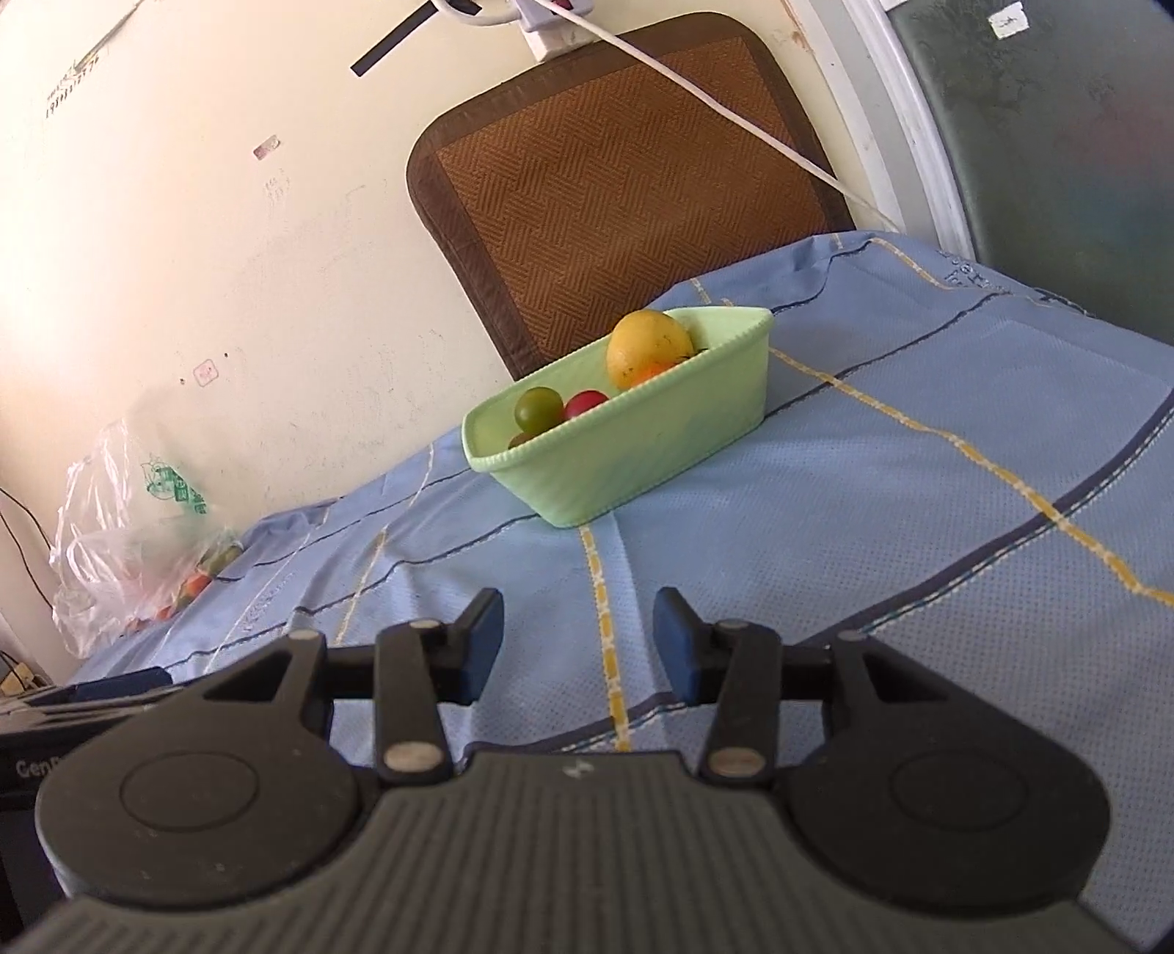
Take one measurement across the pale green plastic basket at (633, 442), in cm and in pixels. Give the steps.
True span ~ 14.6 cm
Opposite edges: (497, 480), (767, 339)
Span in pixels = sqrt((767 - 497)**2 + (480 - 339)**2) = 305 px
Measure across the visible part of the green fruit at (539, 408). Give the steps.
True span ~ 2.7 cm
Opposite edges: (516, 420), (560, 398)
Span in pixels = sqrt((560 - 516)**2 + (420 - 398)**2) = 49 px
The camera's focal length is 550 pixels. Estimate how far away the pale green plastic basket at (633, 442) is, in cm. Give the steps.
Distance = focal length * true span / span in pixels = 550 * 14.6 / 305 = 26.3 cm
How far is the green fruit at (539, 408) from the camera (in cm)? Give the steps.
Distance = focal length * true span / span in pixels = 550 * 2.7 / 49 = 30.3 cm
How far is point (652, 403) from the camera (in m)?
0.24
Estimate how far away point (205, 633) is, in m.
0.39
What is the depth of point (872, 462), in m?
0.20
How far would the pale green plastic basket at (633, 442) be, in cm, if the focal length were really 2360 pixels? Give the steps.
Distance = focal length * true span / span in pixels = 2360 * 14.6 / 305 = 113.0 cm
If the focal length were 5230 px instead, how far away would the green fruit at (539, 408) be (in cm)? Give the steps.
Distance = focal length * true span / span in pixels = 5230 * 2.7 / 49 = 288.2 cm
